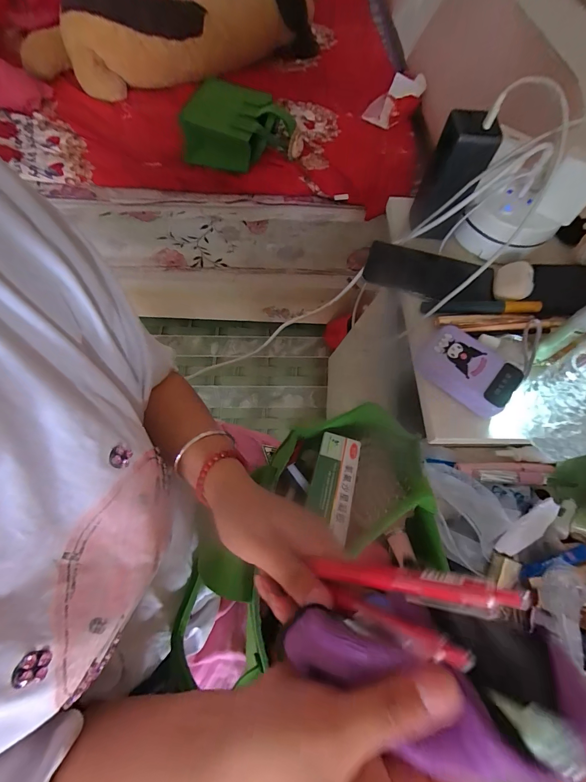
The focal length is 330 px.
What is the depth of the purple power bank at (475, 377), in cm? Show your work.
Edges: (423, 341), (509, 400)
Real span: about 11.1 cm
Span in the image = sqrt((509 - 423)^2 + (400 - 341)^2) = 104 px
Depth = focal length * real span / span in the image = 330 * 11.1 / 104 = 35.2 cm
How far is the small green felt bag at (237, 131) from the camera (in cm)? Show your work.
Edges: (179, 124), (296, 124)
Real span: about 30.3 cm
Span in the image = 296 - 179 = 117 px
Depth = focal length * real span / span in the image = 330 * 30.3 / 117 = 85.5 cm
